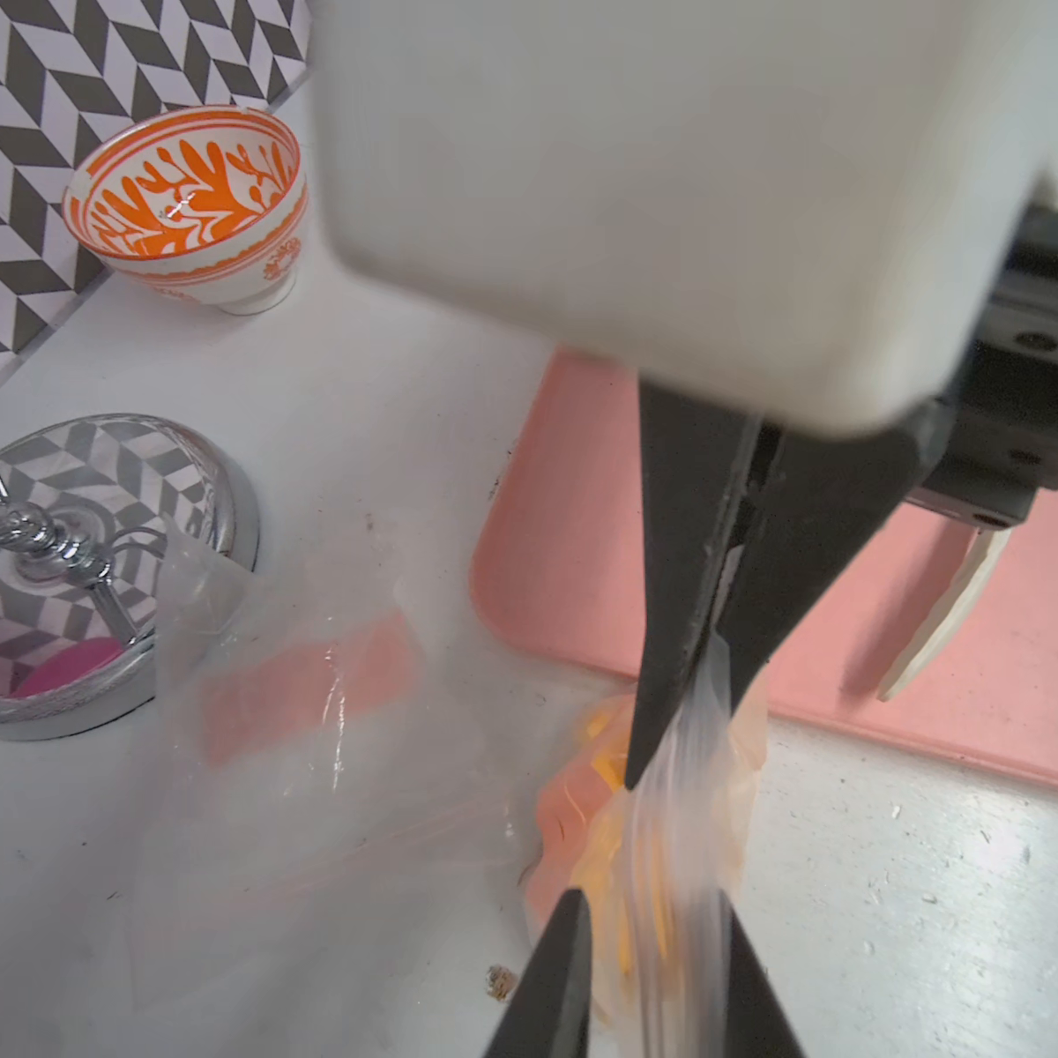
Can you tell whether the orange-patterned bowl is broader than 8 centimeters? yes
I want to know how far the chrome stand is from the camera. 26.5 centimeters.
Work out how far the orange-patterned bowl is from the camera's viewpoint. Close to 34.8 centimeters.
